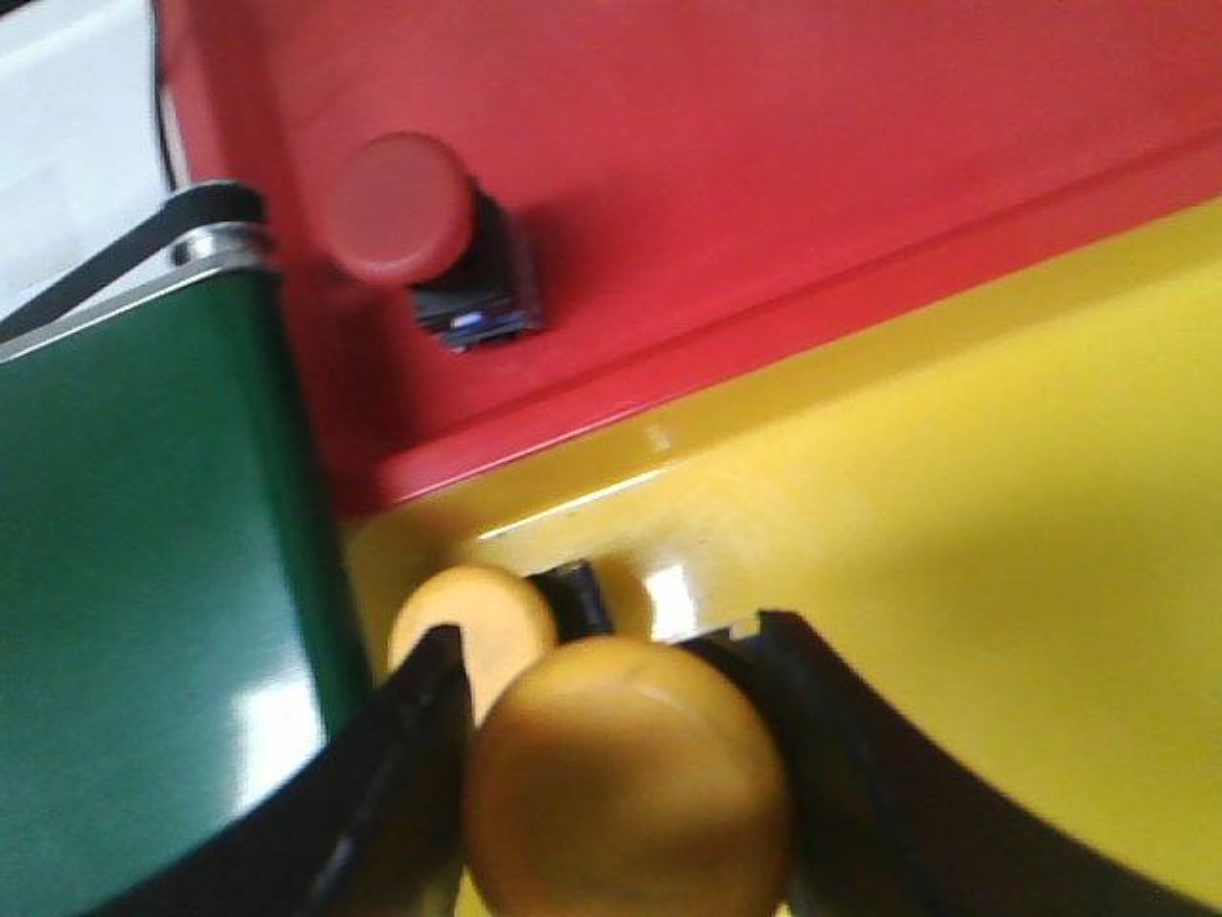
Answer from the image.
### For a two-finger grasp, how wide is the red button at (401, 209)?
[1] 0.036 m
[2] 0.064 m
[1] 0.036 m

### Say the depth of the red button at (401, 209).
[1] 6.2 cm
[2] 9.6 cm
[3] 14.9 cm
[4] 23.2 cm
[4] 23.2 cm

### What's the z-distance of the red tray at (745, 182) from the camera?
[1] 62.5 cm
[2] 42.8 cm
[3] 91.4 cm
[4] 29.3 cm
[4] 29.3 cm

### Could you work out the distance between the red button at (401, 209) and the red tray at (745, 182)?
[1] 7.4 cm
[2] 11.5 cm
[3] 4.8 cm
[2] 11.5 cm

